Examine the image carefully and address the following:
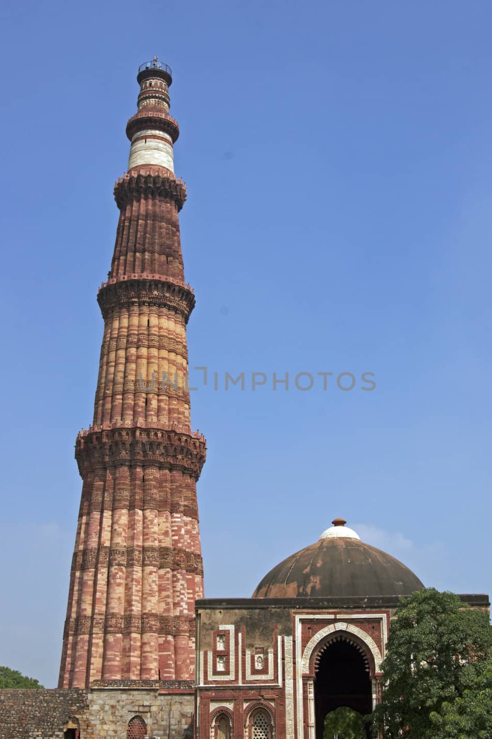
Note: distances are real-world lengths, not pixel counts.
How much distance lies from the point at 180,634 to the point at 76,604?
15.0 ft

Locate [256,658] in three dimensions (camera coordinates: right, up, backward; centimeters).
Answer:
(30, -838, -2638)

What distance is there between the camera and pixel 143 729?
3127cm

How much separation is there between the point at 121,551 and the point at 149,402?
7.11m

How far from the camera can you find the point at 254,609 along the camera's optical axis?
26.9 m

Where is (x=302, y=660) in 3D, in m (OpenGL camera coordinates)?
(1.62, -8.38, -26.23)

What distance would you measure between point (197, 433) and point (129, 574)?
7628mm

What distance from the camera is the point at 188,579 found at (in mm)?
39249

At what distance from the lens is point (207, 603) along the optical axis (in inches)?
1063

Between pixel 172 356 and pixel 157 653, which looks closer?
pixel 157 653

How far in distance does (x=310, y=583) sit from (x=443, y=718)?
952 centimetres

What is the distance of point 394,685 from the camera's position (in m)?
21.5

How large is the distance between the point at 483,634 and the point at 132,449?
2270 cm

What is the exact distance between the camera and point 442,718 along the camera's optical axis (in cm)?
1893

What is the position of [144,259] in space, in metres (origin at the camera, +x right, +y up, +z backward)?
(-4.99, 5.43, -45.02)

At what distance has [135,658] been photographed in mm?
36774

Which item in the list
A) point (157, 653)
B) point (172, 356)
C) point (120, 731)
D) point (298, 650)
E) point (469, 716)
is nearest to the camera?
point (469, 716)

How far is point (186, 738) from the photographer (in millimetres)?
31208

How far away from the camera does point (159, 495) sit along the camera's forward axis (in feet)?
132

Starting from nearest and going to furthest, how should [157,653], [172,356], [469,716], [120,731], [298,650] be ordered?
[469,716]
[298,650]
[120,731]
[157,653]
[172,356]

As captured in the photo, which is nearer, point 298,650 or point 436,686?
point 436,686

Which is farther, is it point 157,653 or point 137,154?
point 137,154

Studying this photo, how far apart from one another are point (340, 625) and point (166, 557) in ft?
45.8
